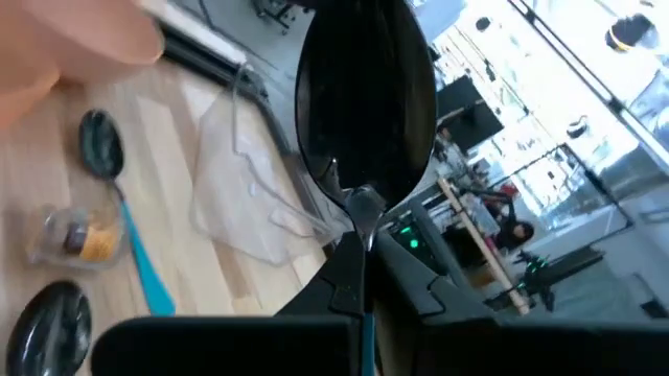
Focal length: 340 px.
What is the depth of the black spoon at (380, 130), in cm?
10.3
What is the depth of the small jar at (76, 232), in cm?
24.4
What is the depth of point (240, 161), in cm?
51.5
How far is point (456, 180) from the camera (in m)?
3.38
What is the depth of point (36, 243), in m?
0.22
